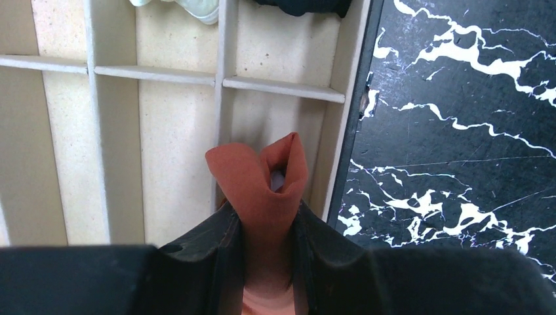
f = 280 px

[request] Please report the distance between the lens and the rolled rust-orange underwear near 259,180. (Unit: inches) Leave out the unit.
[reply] 4.4
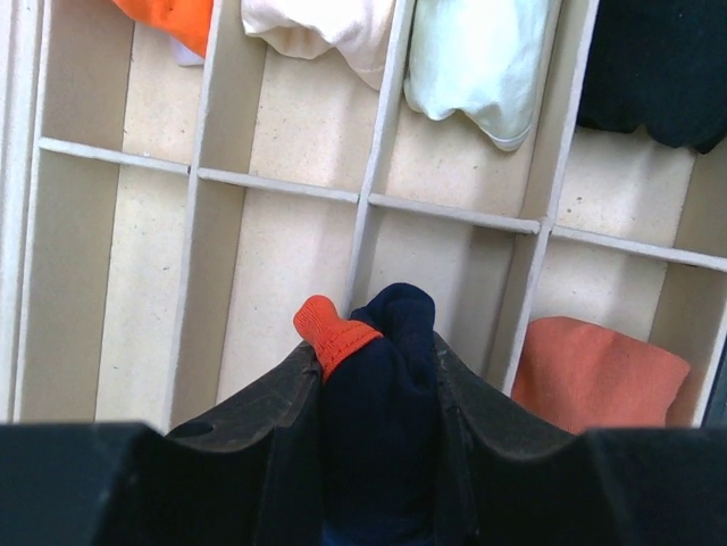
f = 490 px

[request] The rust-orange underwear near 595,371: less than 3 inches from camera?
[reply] No.
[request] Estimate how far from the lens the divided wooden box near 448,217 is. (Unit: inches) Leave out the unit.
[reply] 6.1
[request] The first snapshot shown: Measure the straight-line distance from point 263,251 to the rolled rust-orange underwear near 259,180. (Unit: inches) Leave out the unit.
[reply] 1.1
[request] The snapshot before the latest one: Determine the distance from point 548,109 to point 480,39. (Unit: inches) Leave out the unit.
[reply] 2.6
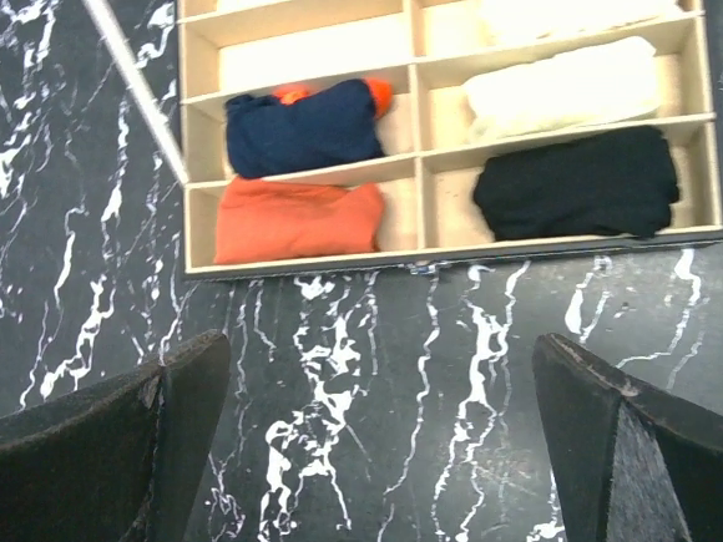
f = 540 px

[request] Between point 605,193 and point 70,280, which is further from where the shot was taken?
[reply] point 70,280
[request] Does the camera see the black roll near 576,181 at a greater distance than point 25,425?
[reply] Yes.
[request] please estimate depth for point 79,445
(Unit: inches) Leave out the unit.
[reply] 3.3
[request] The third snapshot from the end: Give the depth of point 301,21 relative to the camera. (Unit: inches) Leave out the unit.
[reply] 6.1
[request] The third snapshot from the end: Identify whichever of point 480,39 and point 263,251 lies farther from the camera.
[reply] point 480,39
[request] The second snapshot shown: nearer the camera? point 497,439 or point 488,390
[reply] point 497,439
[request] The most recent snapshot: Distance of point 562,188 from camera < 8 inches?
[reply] No.
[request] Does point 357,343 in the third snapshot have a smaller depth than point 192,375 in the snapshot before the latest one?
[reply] No.
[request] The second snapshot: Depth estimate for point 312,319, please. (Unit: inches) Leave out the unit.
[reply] 5.2
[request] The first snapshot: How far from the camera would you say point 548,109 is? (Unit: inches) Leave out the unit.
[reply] 6.8
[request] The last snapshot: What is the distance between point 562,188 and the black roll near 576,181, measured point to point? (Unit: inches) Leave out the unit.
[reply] 0.3
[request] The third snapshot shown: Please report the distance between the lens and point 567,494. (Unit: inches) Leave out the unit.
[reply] 4.5
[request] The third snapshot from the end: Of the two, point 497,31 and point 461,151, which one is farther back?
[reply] point 461,151
